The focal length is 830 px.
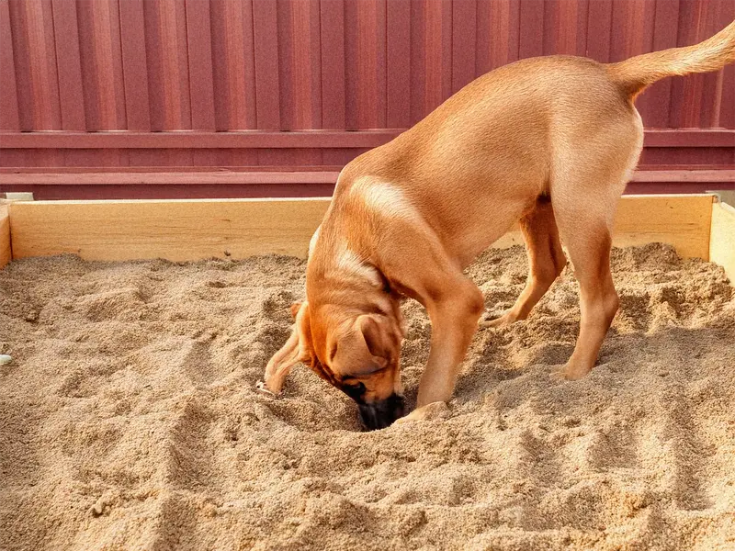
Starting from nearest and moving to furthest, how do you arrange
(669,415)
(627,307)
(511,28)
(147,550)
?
(147,550) → (669,415) → (627,307) → (511,28)

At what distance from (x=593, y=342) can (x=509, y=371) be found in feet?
1.30

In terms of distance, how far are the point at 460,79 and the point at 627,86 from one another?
286cm

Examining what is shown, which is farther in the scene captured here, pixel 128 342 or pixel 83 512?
pixel 128 342

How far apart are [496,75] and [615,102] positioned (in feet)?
1.76

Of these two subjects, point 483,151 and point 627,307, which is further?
point 627,307

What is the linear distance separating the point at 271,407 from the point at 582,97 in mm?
1836

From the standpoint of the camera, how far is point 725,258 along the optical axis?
4.81 metres

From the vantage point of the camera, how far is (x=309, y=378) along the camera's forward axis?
3.81 m

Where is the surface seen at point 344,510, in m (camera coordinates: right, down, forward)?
(-0.07, 0.70, 2.48)

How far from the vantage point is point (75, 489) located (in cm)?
272

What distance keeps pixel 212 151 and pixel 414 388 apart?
3.46 m

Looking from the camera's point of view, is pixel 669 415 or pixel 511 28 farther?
pixel 511 28

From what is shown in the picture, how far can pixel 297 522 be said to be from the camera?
245 centimetres

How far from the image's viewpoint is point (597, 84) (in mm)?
3551

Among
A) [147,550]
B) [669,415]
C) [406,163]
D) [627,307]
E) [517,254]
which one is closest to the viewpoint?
[147,550]

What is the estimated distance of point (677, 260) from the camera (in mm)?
5086

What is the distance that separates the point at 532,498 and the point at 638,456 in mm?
515

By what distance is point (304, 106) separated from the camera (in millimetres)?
6477

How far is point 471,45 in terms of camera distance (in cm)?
629

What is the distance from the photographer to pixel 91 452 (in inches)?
119

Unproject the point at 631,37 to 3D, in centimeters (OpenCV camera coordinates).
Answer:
(198, -179, 623)

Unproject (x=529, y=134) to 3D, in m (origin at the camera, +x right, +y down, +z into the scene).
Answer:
(0.69, -0.60, 3.56)
